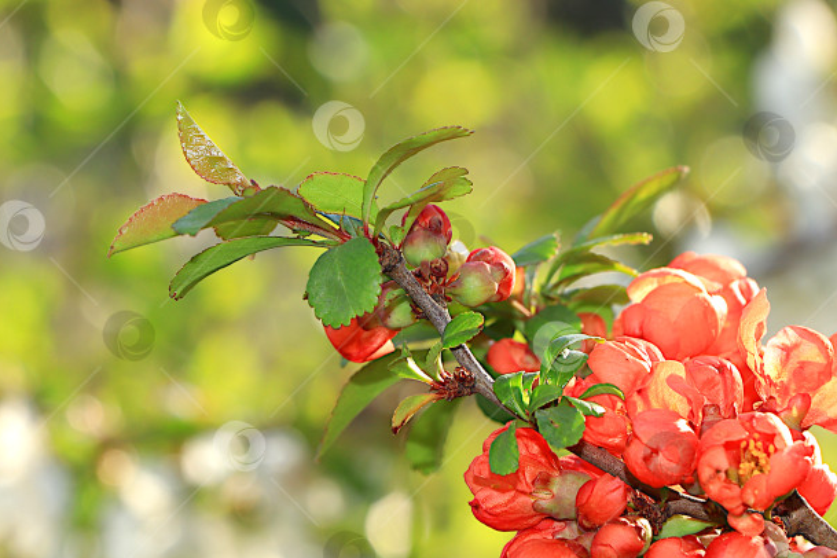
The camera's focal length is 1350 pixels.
Pixel (609, 502) and the flowering branch seen at (601, 456) sit about 17 millimeters from each other.
The small green leaflet seen at (227, 259) and pixel (478, 276) sit about 59 millimeters from each other.
The red quince flower seen at (751, 462) and pixel (550, 527) sit about 52 millimeters from each other.
